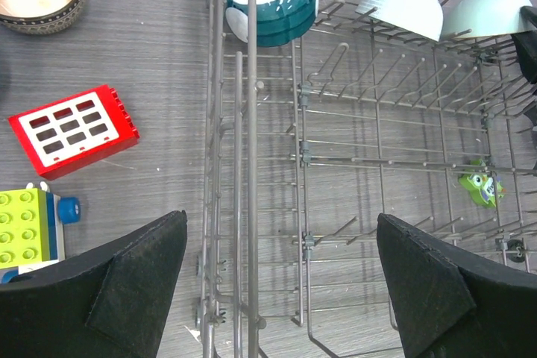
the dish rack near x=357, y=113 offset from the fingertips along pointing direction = 29cm
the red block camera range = 32cm
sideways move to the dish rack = 11cm right
